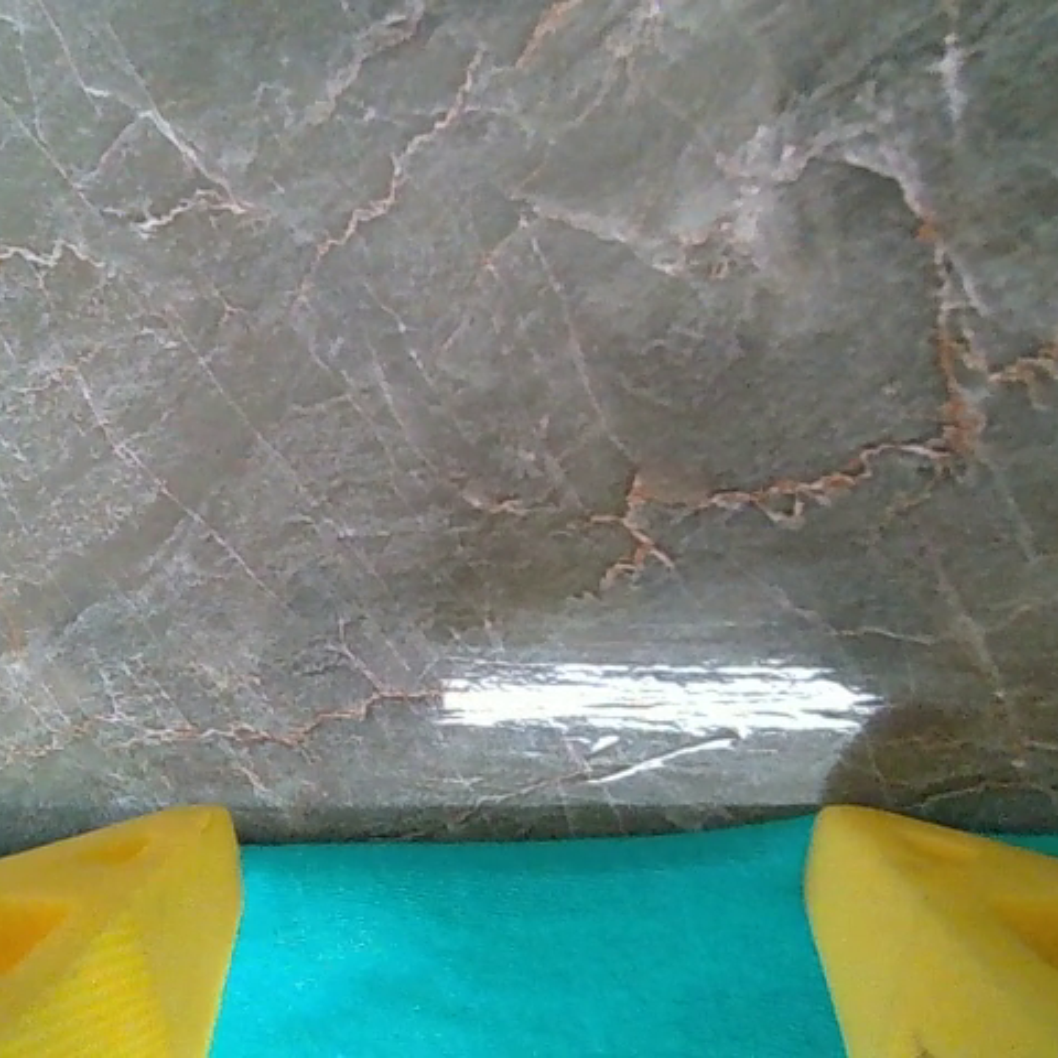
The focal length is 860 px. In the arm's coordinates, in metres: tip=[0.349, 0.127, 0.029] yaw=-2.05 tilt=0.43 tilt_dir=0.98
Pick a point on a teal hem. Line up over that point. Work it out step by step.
Teal hem: pixel (514, 970)
Where the gripper would land: (568, 777)
Offset right in the picture ~ -0.004 m
Offset up in the picture ~ -0.026 m
Picture right, in the arm's axes = (cos(yaw), sin(yaw)) = (cos(-2.05), sin(-2.05)) = (-0.461, -0.887)
Picture up, in the arm's axes = (-sin(yaw), cos(yaw)) = (0.887, -0.461)
Move = offset right * picture right + offset up * picture up = -0.004 * (-0.461, -0.887) + (-0.026) * (0.887, -0.461) = (-0.021, 0.016) m
Goal = tip + move = (0.349, 0.127) + (-0.021, 0.016) = (0.328, 0.143) m
Distance to move = sqrt((-0.021)**2 + 0.016**2) = 0.026 m
Lined up before moving (within 0.02 m)? 0.026 >= 0.02, so no
